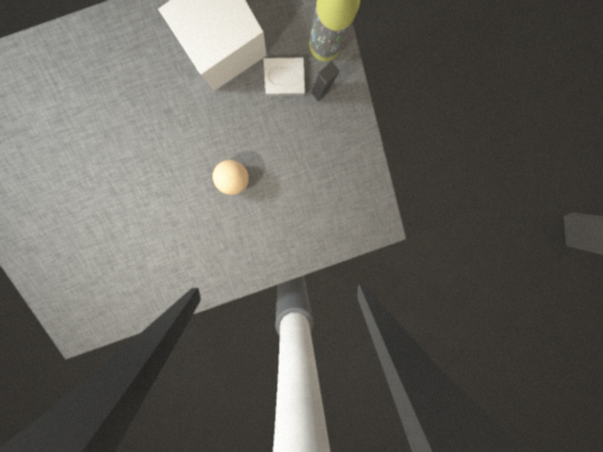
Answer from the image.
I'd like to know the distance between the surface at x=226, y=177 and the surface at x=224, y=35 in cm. 22
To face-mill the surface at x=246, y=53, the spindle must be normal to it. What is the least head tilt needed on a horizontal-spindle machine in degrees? 0
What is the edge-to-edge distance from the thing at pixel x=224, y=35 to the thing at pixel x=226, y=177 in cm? 13
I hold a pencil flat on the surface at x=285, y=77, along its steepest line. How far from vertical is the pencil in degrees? 90
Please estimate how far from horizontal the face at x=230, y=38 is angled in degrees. 0
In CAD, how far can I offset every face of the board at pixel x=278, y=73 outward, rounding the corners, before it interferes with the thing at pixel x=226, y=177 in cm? 14
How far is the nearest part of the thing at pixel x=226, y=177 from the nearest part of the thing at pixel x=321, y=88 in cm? 20
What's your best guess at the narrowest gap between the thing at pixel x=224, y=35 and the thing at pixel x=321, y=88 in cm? 11
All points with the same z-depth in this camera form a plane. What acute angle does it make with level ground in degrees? 13
